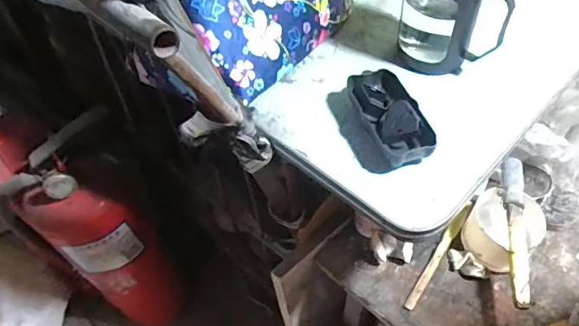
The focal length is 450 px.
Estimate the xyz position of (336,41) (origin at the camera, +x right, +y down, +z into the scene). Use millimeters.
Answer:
(57, -137, 524)

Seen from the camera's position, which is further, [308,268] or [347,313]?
[347,313]

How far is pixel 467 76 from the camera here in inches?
18.69

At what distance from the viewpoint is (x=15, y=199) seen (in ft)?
2.097

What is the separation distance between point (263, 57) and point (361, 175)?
0.147 meters

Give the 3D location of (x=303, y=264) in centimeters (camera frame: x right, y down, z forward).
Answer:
(2.0, 12.5, 55.0)

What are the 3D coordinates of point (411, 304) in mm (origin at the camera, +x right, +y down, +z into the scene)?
(143, 166, 499)

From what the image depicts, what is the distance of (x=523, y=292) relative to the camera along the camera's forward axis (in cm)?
43.6

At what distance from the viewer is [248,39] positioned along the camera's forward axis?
1.420 ft

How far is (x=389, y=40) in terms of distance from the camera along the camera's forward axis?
1.659ft

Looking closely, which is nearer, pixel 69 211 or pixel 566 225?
pixel 566 225

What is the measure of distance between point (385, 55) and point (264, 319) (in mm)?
585

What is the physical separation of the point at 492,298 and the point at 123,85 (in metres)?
0.597

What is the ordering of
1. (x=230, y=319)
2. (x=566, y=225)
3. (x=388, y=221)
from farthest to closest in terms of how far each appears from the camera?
(x=230, y=319) > (x=566, y=225) > (x=388, y=221)

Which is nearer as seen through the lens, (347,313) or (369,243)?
(369,243)

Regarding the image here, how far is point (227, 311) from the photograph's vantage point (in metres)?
0.926

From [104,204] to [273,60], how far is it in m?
0.349

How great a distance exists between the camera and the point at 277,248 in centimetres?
66.2

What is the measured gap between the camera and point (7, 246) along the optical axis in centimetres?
83.0

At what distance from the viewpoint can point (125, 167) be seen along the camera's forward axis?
0.891 meters

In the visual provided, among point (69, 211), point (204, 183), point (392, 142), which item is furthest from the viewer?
point (204, 183)

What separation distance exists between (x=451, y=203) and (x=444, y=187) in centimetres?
1.7

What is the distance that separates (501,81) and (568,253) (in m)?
0.255
